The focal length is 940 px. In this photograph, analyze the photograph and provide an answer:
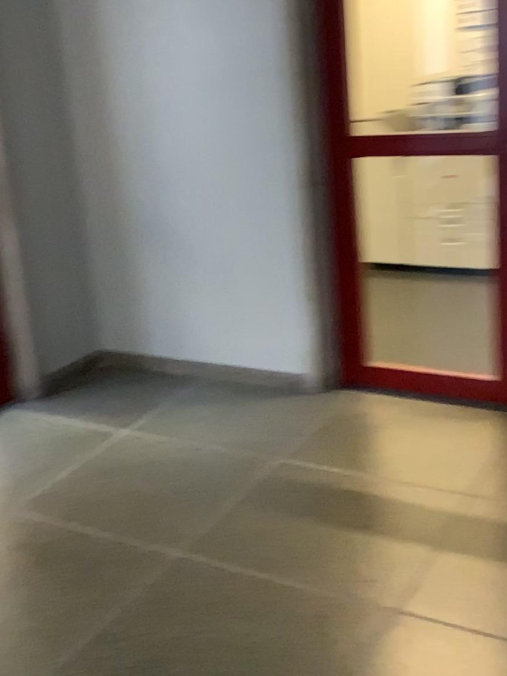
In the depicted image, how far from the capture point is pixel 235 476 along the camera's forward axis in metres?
3.43

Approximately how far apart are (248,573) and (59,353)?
6.63ft

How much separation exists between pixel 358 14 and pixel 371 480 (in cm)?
178

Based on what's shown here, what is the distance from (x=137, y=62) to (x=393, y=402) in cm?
185

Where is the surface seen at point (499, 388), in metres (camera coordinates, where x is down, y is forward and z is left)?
(0.20, 3.75, -0.97)

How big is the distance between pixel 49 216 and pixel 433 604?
8.54ft

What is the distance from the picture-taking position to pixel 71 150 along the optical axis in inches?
171

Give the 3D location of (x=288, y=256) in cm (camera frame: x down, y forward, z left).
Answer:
(-35, 403, -15)

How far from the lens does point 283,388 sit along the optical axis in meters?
4.19

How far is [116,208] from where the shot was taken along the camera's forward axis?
4.34 m

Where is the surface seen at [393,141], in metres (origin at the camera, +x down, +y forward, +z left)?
(-0.77, 3.66, -0.55)

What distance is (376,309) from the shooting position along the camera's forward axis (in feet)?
13.1

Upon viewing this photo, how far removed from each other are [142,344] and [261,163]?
3.73 ft

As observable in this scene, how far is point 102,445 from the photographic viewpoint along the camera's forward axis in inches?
149

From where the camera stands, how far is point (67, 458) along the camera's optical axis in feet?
12.1

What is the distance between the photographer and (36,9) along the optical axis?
4072 mm

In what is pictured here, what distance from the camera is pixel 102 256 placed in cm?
445
